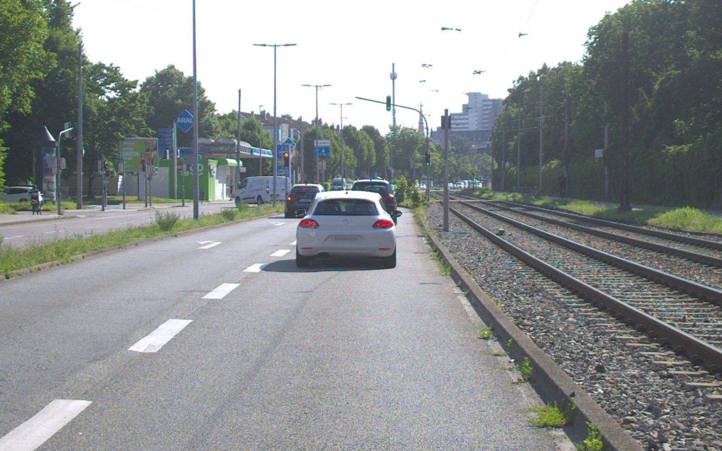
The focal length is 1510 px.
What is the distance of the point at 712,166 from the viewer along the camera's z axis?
224 feet

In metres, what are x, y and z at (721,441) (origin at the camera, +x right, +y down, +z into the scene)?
(2.03, 1.21, 8.48)

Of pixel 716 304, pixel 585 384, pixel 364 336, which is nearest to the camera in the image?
pixel 585 384

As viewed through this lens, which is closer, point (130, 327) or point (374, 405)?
point (374, 405)

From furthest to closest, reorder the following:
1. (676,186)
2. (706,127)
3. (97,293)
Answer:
(676,186) → (706,127) → (97,293)

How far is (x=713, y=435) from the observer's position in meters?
8.81

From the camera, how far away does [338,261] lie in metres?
25.9

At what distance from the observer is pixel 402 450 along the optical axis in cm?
869

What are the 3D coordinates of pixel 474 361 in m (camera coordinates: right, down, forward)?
(0.97, 1.16, 12.94)

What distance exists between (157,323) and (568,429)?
7266 millimetres

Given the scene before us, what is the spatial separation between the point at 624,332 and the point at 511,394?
12.3ft

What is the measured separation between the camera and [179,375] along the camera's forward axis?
1189cm

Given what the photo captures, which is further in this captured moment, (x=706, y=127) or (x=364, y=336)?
(x=706, y=127)

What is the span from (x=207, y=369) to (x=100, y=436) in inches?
134

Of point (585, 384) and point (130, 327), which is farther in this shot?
point (130, 327)

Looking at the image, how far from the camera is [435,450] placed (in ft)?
28.6

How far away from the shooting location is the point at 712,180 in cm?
6846

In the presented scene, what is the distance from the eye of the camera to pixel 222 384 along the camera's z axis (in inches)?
448

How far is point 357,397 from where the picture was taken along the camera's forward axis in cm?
1075

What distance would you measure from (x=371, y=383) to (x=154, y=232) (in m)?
27.3

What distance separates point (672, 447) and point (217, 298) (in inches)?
463

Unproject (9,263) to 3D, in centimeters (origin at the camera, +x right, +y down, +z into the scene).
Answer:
(-522, 56, 2243)

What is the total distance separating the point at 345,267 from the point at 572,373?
15.0 metres
